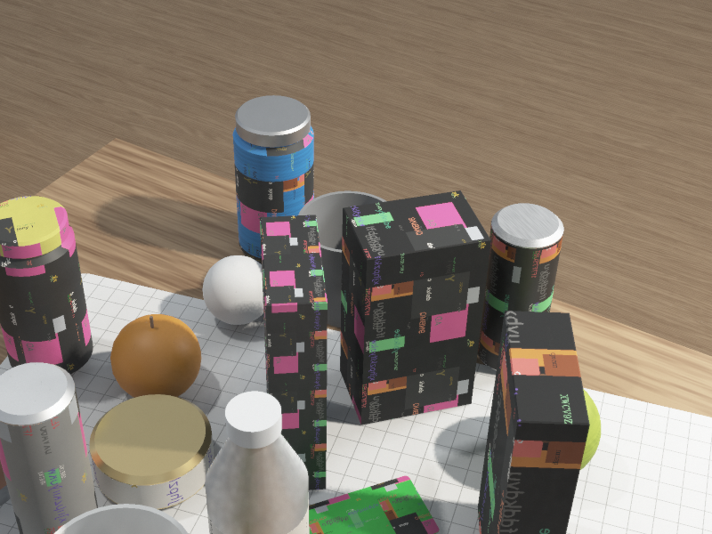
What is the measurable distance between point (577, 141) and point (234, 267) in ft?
5.17

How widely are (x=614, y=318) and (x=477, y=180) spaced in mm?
454

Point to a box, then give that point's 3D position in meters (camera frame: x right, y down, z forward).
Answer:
[411, 304], at (0.039, 0.026, 0.784)

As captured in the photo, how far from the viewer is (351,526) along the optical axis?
77.3cm

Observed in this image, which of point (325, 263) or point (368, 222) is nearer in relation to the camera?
point (368, 222)

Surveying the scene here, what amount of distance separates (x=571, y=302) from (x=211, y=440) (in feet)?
4.11

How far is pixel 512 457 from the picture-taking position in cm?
62.1

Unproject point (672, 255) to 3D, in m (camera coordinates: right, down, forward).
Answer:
(0.577, -0.020, 2.056)

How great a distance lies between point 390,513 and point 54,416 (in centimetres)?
24.5

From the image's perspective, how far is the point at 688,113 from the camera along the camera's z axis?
2450mm

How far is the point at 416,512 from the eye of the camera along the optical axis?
78.3cm

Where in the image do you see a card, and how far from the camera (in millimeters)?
(374, 511), 783 millimeters

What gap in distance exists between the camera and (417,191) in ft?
7.21

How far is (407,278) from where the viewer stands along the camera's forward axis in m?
0.77

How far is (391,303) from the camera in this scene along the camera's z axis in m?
0.78

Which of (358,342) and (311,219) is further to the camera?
(358,342)

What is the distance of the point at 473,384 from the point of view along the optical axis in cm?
85.2

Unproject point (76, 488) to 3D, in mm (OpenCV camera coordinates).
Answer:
(-178, 141, 717)

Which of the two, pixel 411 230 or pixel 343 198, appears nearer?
pixel 411 230
